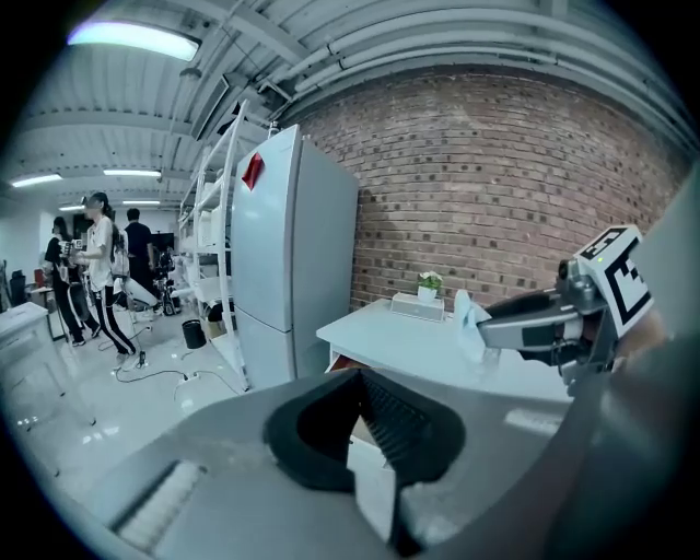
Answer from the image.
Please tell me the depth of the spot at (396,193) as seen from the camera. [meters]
Roughly 0.886 meters.
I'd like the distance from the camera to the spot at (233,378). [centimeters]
Roughly 101.2 centimeters from the viewpoint.
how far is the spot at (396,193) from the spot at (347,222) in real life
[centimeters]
Roughly 34.7 centimeters in a straight line.
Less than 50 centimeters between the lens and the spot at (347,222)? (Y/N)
N
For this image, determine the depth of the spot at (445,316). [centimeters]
It's roughly 74.4 centimeters from the lens.
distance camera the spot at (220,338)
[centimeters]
That's 122.8 centimeters.
